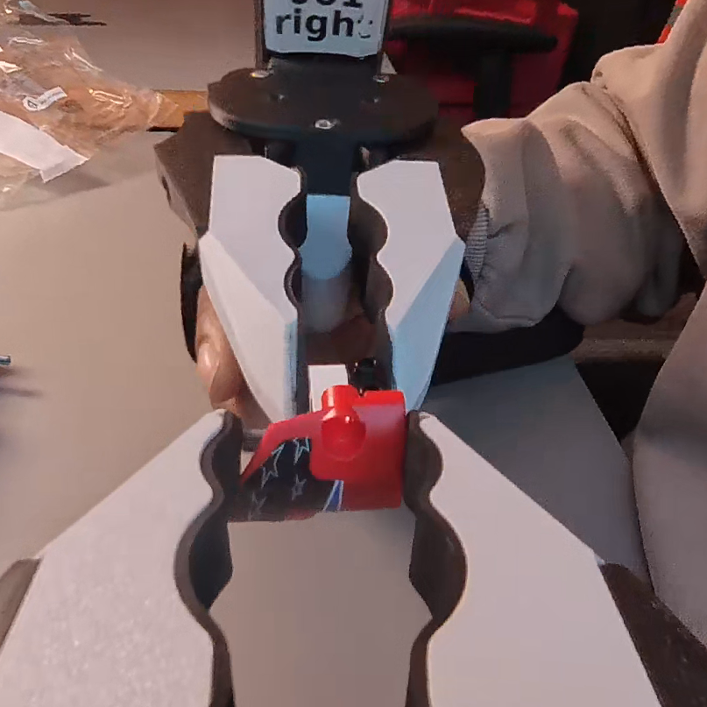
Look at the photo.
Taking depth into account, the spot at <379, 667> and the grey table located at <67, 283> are 32cm apart.
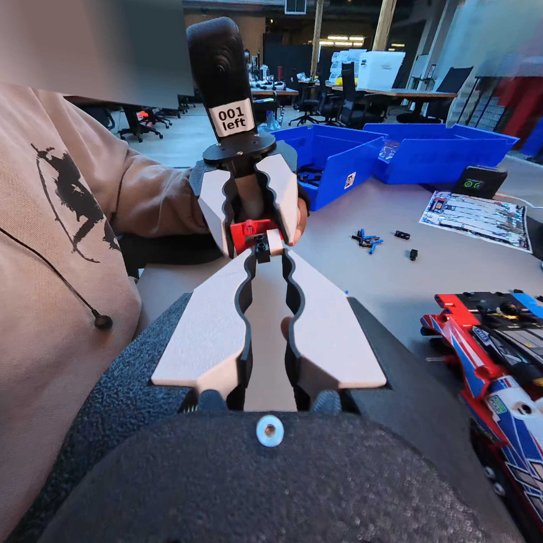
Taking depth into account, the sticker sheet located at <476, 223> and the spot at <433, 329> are 32cm apart.
